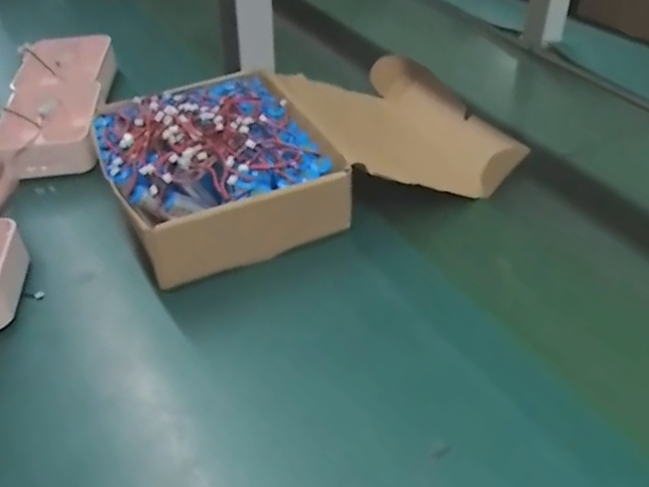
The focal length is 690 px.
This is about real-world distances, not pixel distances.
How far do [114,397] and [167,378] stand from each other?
40 mm

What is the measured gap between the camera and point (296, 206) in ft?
1.879

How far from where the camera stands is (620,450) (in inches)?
18.17

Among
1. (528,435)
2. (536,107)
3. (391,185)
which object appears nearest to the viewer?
(528,435)

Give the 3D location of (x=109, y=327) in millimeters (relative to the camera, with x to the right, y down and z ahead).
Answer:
(-170, 67, 546)

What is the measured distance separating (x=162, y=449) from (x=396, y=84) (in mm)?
490

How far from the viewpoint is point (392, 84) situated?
786 mm

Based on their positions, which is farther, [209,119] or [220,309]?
[209,119]

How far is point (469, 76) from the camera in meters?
1.083

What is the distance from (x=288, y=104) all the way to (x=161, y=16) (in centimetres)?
73.9

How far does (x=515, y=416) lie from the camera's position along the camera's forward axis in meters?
0.465

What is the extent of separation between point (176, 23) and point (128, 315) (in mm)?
897

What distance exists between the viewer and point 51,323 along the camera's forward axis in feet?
1.820

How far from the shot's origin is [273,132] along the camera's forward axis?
610mm

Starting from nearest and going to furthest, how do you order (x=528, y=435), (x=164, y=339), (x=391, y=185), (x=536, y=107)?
(x=528, y=435), (x=164, y=339), (x=391, y=185), (x=536, y=107)

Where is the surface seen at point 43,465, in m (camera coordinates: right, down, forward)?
(-0.184, 0.146, 0.454)

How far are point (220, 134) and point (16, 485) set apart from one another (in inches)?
12.45

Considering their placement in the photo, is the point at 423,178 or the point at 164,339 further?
the point at 423,178

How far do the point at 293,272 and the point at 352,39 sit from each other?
1.928 feet

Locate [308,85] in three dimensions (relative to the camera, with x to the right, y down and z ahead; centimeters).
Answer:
(-1.6, -16.7, 72.6)

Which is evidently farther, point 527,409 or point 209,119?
point 209,119

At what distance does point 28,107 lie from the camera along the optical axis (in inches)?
31.81

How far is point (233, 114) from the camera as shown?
62.9 centimetres
